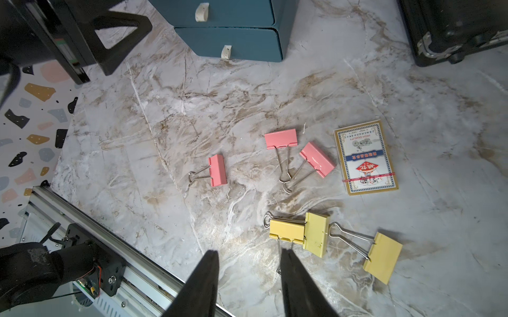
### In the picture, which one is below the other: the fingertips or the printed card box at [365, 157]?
The fingertips appear below the printed card box at [365, 157] in the picture.

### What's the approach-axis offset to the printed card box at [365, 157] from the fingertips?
I'd say 15.4 cm.

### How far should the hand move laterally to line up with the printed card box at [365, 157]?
15.3 cm to the right to line up with the printed card box at [365, 157].

